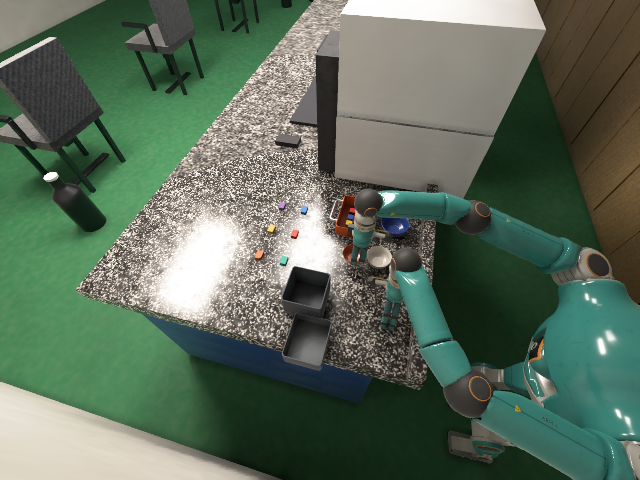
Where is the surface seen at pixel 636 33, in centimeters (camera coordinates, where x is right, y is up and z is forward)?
(231.3, 150.9, 226.7)

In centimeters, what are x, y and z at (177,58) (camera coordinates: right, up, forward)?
(-188.3, 239.8, 409.9)

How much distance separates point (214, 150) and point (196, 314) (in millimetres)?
818

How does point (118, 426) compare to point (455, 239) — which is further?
point (455, 239)

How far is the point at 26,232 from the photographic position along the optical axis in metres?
2.346

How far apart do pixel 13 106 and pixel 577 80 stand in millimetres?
5844

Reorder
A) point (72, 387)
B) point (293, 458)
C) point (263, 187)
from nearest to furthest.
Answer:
point (263, 187) → point (293, 458) → point (72, 387)

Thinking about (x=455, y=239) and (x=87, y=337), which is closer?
(x=87, y=337)

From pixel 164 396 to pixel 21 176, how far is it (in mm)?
2519

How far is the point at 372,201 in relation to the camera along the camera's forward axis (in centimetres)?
76.4

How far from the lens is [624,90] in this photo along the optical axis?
2.270 m

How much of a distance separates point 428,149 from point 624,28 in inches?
107.32

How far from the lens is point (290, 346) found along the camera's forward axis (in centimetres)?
88.3

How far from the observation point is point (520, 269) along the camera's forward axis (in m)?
2.087

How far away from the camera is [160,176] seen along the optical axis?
2704mm

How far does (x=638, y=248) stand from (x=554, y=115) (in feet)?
6.282

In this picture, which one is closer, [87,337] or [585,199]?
[87,337]

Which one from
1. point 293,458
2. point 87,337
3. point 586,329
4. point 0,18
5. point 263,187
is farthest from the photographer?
point 0,18

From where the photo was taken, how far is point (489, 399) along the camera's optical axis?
1.905 ft

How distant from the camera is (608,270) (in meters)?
0.794

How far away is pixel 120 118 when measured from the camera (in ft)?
10.698

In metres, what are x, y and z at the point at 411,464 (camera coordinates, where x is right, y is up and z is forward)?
(0.431, -1.056, 1.460)

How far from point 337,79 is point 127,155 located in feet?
8.677
